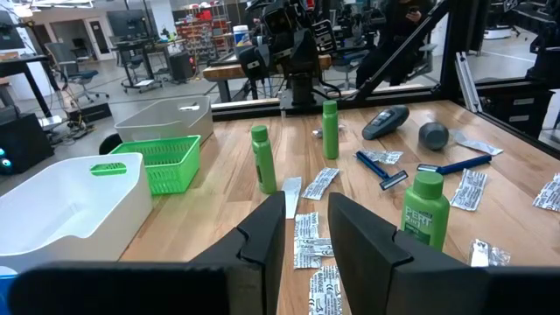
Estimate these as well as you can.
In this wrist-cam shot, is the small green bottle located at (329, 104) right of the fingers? yes
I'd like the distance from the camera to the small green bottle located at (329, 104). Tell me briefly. Roughly 45.4 cm from the viewpoint.
